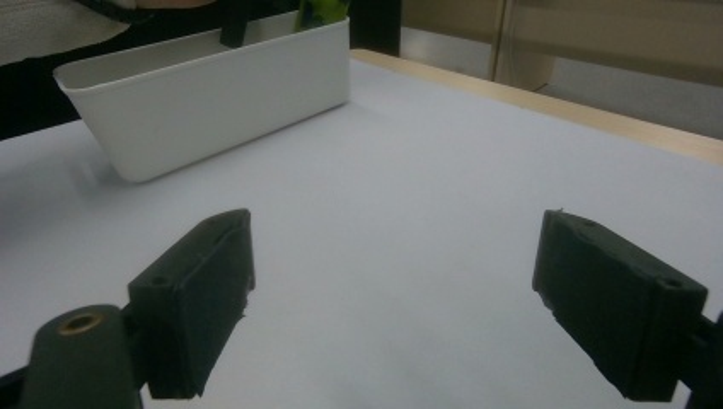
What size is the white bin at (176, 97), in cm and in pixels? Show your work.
Actual size ≈ 25.8 cm
Opposite edges: (89, 125), (348, 67)
Size in pixels = sqrt((348 - 89)^2 + (125 - 67)^2) = 265 px
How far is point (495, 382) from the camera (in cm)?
18.4
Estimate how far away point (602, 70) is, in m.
2.204
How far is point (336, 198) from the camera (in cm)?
30.9
